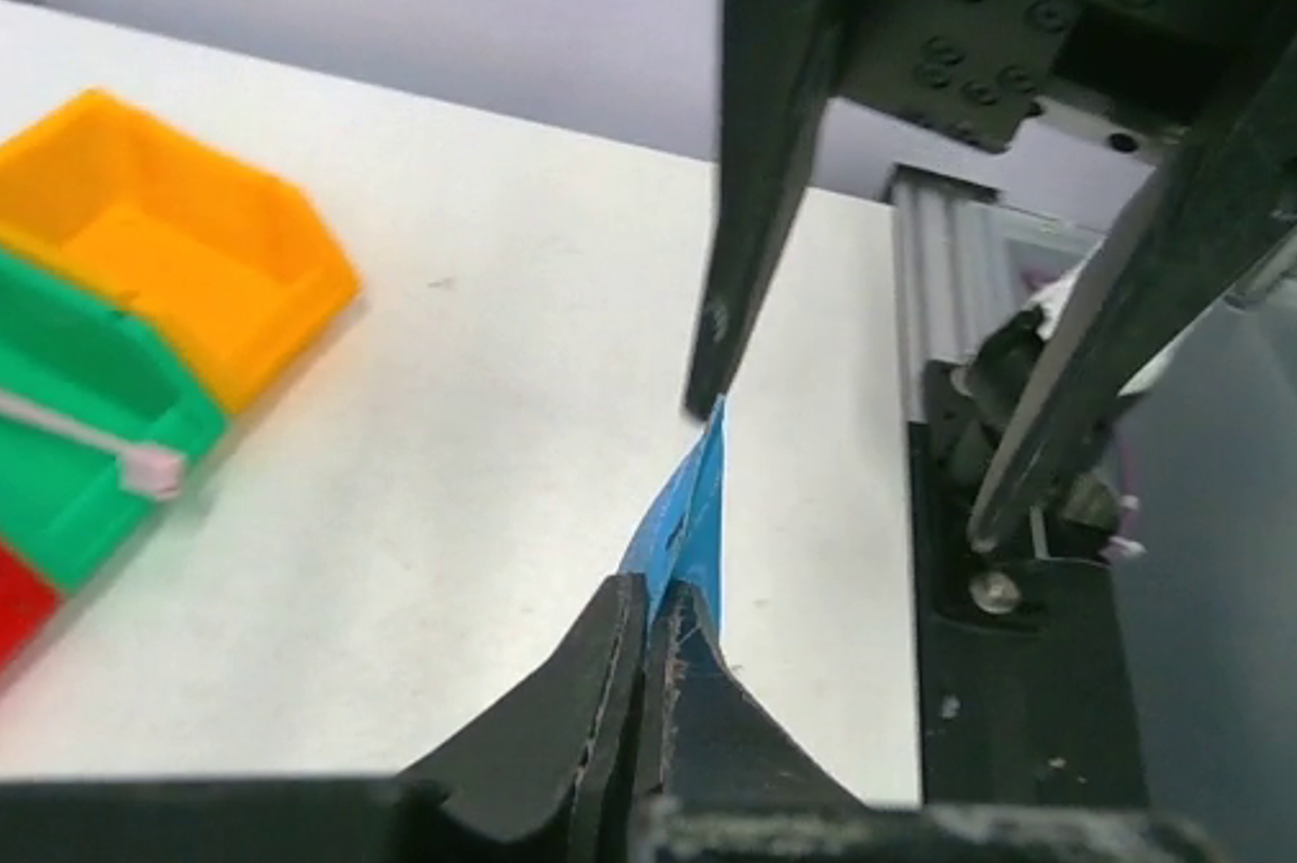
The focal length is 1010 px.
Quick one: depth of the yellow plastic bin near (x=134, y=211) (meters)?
0.625 m

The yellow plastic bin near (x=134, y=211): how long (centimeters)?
18.6 cm

